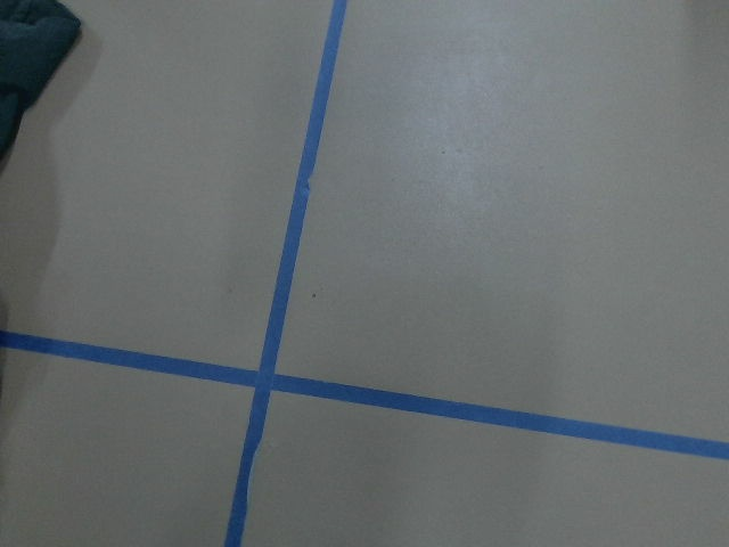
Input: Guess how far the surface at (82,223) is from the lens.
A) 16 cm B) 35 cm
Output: B)
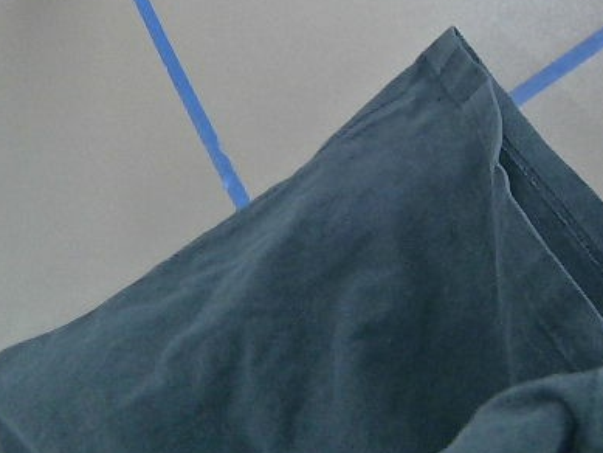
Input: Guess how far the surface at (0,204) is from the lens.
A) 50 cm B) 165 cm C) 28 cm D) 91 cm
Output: A)
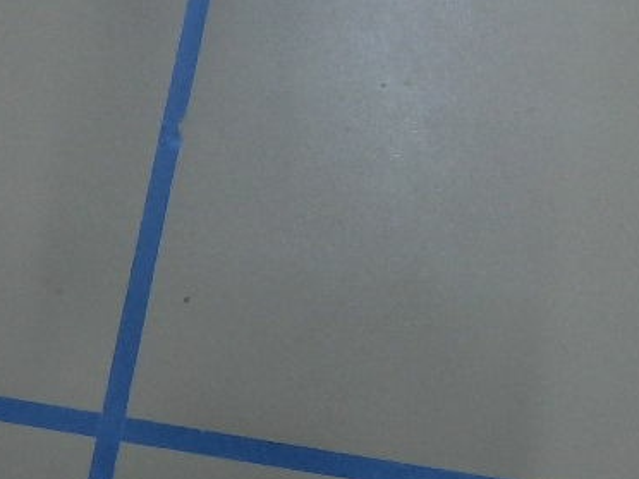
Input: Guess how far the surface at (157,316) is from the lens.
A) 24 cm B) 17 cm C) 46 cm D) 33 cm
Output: D)
